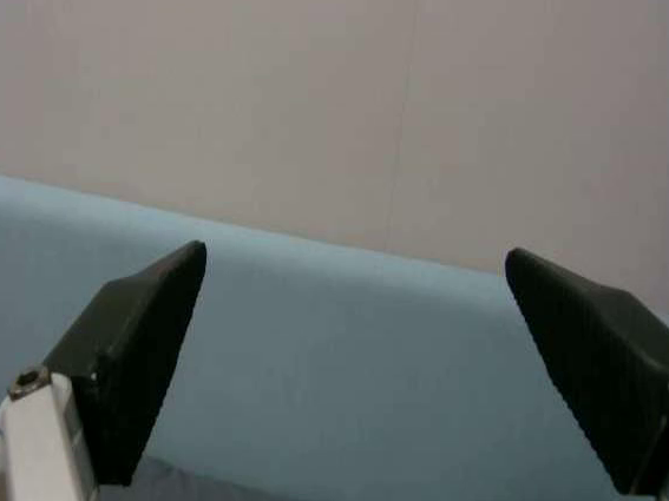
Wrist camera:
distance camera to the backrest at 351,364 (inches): 14.5
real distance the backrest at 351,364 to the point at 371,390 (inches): 1.1
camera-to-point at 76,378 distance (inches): 2.8
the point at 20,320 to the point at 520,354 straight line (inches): 19.5
